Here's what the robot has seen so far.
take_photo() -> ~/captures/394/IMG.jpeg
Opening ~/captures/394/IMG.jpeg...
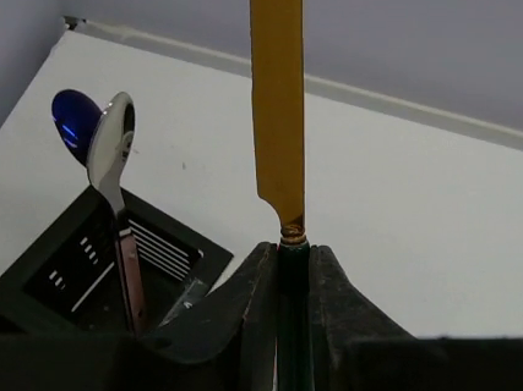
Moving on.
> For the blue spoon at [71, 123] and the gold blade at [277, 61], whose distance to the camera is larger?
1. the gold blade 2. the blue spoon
2. the blue spoon
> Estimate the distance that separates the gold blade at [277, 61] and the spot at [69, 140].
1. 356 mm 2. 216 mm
2. 216 mm
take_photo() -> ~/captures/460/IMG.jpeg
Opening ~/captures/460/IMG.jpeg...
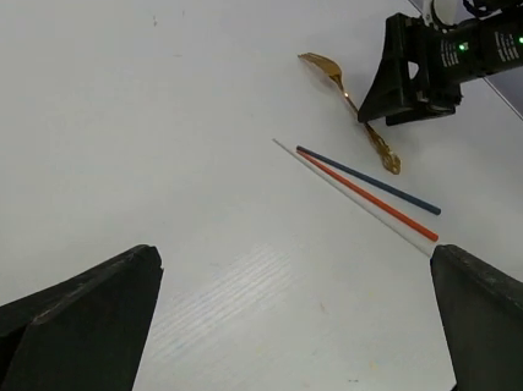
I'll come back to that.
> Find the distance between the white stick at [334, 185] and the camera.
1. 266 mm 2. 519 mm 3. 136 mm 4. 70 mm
2. 519 mm
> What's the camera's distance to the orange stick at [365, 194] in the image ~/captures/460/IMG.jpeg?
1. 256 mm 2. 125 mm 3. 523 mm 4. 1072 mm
3. 523 mm
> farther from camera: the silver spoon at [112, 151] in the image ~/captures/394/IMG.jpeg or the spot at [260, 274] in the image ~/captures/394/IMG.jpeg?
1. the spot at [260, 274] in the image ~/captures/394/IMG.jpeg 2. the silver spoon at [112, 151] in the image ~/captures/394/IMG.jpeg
2. the silver spoon at [112, 151] in the image ~/captures/394/IMG.jpeg
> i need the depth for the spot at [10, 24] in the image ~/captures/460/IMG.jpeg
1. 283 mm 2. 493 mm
2. 493 mm
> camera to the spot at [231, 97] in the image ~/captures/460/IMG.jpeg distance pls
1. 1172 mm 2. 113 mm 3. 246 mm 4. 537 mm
4. 537 mm
